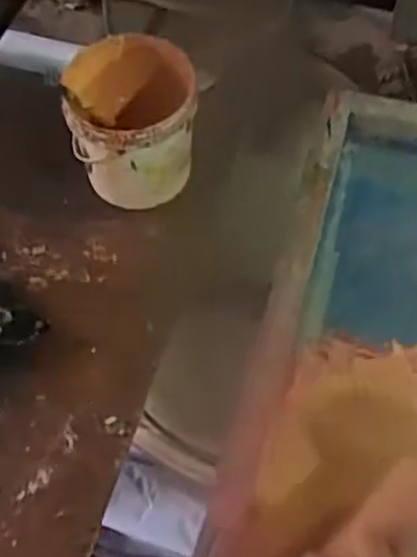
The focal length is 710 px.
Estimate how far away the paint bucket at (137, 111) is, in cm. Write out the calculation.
Endpoints: (128, 32), (128, 210)
Physical span ≈ 17.7 cm
Span in pixels = 210 - 32 = 178 px
Depth = focal length × physical span / span in pixels = 710 × 17.7 / 178 = 70.6 cm
